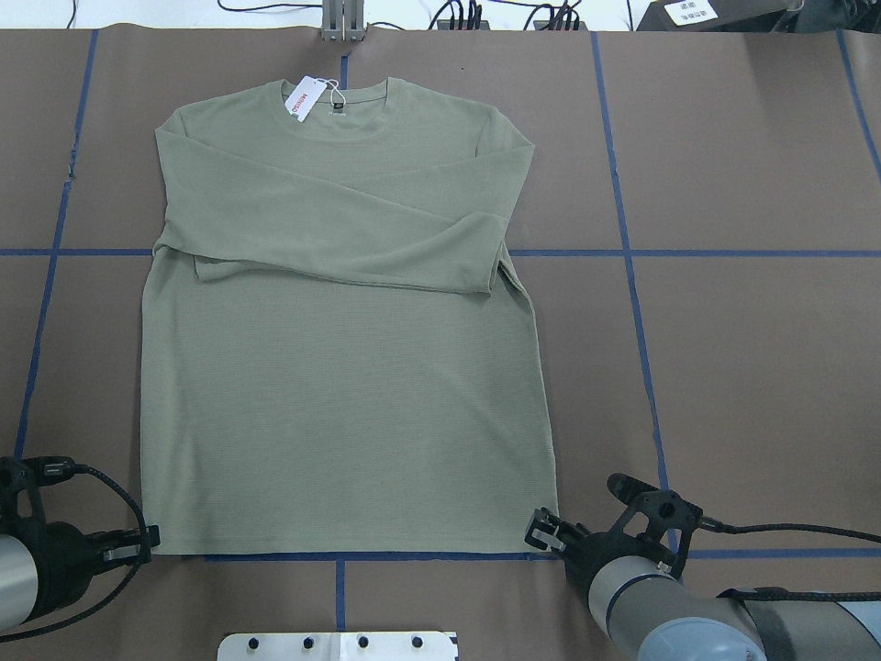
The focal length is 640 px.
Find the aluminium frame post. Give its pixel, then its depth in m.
(340, 19), 0.987 m
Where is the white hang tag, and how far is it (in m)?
(304, 97), 0.982 m
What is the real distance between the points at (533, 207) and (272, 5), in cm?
65.7
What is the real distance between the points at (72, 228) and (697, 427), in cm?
88.1
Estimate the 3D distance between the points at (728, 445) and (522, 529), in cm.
29.1
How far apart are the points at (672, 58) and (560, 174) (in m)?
0.302
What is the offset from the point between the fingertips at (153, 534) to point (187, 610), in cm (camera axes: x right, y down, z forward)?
2.6, 10.0, 4.0
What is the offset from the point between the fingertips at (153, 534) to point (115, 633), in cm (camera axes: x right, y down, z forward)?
-5.3, 12.2, 3.0
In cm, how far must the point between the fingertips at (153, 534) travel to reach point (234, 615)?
13.7
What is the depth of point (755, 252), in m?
0.905
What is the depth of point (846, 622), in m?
0.456
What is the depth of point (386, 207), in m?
0.924
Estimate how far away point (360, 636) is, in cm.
71.5
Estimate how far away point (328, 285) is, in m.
0.879
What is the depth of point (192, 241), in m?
0.879
